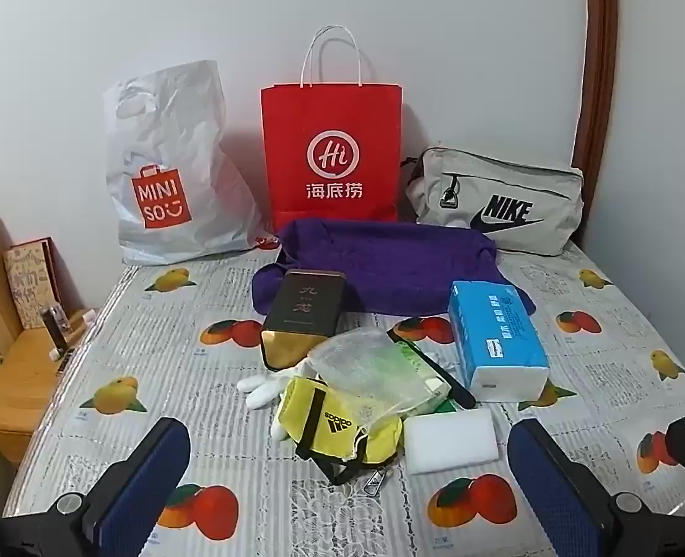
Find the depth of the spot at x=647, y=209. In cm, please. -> 60.6
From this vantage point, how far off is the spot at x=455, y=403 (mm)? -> 362
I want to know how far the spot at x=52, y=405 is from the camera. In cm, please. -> 35.0
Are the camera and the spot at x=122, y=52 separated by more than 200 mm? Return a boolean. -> True
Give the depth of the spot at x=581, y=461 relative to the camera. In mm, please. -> 296
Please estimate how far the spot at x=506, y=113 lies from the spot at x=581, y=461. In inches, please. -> 27.7
